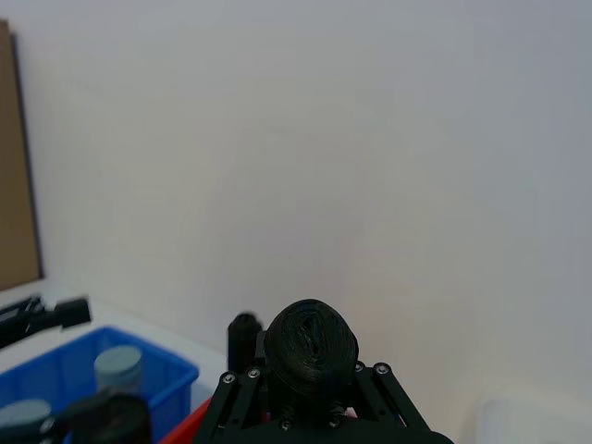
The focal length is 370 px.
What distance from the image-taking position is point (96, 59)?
0.58 meters

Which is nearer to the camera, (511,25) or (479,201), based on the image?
(511,25)

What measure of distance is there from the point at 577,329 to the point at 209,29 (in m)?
0.54

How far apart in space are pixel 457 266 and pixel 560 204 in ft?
0.36

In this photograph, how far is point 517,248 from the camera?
358 millimetres

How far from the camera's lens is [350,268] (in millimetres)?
451

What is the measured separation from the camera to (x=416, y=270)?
412 mm

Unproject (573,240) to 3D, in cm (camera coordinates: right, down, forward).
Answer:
(25.9, 1.6, 33.4)

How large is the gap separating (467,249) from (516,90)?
0.522 feet

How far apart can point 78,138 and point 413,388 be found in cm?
66.7

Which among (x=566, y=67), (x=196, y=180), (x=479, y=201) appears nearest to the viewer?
(x=566, y=67)

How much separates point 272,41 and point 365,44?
11.6cm

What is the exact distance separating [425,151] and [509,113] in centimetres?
8.1

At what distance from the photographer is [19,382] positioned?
1.320ft

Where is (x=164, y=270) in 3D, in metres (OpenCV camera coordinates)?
(-0.217, 0.081, 0.611)

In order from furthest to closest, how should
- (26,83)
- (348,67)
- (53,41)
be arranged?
(26,83) → (53,41) → (348,67)

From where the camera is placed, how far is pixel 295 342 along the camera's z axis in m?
0.14

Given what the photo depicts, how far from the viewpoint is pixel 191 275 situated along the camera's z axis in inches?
22.98

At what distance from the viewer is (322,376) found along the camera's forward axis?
12.9 centimetres

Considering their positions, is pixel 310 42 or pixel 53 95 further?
pixel 53 95

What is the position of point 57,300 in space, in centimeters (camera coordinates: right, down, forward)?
(-45.3, 15.0, 69.4)

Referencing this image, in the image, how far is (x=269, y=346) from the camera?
137 millimetres

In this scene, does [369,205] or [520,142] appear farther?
[369,205]
